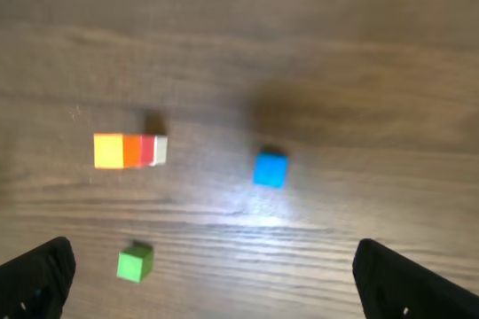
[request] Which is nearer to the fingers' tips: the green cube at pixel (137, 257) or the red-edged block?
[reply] The red-edged block.
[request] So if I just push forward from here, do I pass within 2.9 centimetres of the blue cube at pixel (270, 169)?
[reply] Nope.
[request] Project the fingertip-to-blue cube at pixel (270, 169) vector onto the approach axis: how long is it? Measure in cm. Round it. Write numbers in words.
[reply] Fourteen centimetres.
